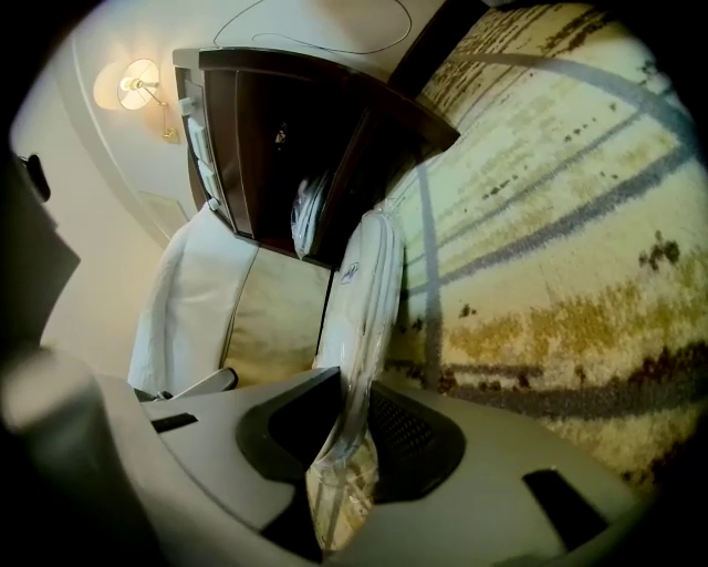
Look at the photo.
The camera depth at the point at (408, 344) is one hundred fifty-six millimetres.
In terms of distance to the camera, between the point at (449, 189) and the point at (287, 290) the larger belongs to the point at (287, 290).
distance from the point at (287, 290) to the point at (438, 338) is roughly five hundred one millimetres
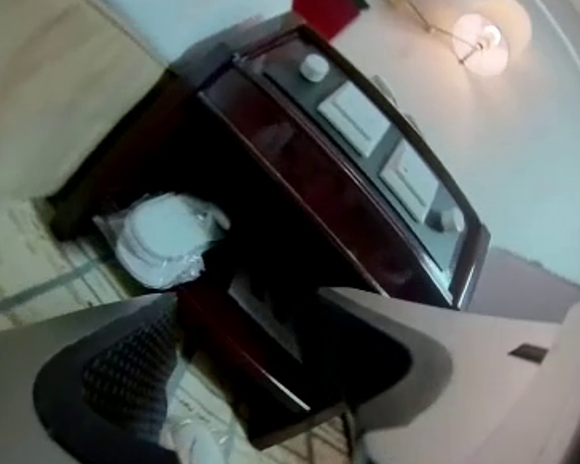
The camera depth at the point at (196, 308) is three hundred millimetres.
In terms of distance to the camera, between the point at (67, 13) and the point at (387, 78) the larger belongs to the point at (387, 78).
distance from the point at (411, 96) to the point at (387, 78) is roughly one hundred ten millimetres
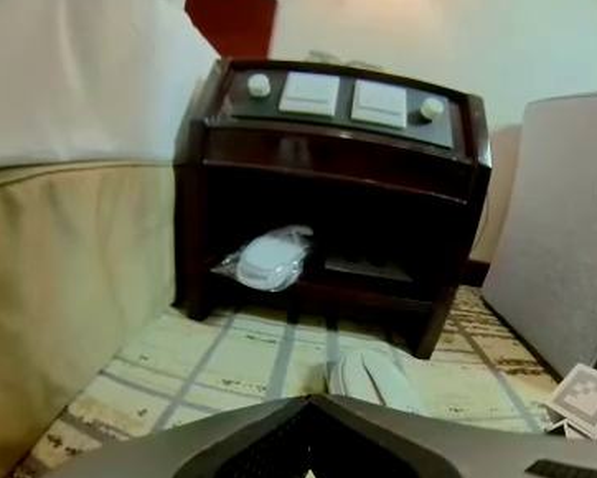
The camera depth at the point at (230, 126) is three hundred eighty-nine millimetres.
distance from the point at (376, 276) to the point at (86, 330) is roughly five hundred fourteen millimetres
